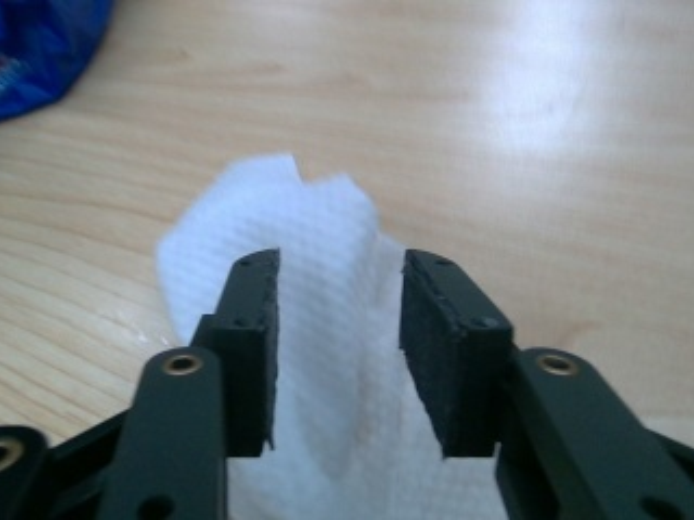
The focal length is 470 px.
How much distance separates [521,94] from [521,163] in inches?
1.59

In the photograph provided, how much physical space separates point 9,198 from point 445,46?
0.654 feet

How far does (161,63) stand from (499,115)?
158 mm

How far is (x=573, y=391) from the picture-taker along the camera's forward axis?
66 mm

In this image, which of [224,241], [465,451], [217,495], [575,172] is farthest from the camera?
[575,172]

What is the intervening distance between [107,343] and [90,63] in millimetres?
159

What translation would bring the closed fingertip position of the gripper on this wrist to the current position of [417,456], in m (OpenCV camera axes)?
(0.019, 0.040, 0.002)

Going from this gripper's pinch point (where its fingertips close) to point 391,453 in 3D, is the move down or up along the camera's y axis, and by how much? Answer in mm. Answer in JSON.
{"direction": "down", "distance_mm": 41}

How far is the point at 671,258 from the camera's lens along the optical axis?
6.14 inches

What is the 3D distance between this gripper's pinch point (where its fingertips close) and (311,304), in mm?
17

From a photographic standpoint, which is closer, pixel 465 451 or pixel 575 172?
pixel 465 451

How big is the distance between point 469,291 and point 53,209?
0.528 ft

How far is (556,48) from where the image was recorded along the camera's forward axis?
219 millimetres

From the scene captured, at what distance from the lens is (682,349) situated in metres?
0.139

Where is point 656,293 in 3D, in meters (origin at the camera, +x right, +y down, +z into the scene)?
(0.092, 0.010, 0.149)

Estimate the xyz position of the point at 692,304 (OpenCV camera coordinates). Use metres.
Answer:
(0.101, 0.013, 0.147)

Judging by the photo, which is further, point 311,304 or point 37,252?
point 37,252

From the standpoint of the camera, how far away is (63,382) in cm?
13.3

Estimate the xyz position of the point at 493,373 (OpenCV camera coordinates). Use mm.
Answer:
(22, 18, 75)

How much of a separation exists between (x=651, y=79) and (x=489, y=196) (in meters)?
0.098

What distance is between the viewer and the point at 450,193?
0.564 ft

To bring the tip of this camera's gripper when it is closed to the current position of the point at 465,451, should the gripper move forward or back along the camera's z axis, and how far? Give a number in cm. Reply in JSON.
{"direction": "back", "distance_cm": 3.5}

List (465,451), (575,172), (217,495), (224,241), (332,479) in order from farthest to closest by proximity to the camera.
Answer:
(575,172) > (224,241) > (332,479) > (465,451) > (217,495)

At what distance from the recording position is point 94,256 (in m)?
0.158

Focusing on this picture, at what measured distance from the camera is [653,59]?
21.3 cm

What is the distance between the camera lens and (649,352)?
139 mm

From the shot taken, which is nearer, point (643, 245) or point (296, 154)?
point (643, 245)
